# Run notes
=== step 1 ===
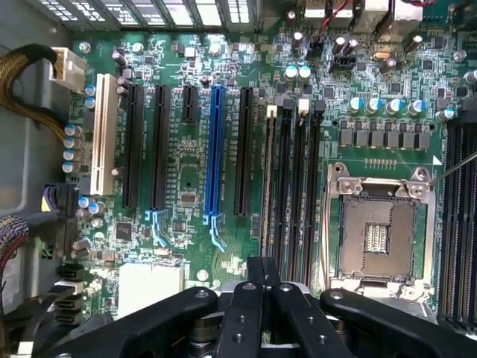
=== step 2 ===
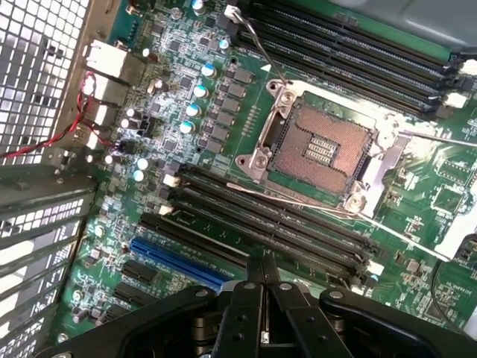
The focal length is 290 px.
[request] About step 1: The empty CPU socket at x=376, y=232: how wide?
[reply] ~4.9 centimetres
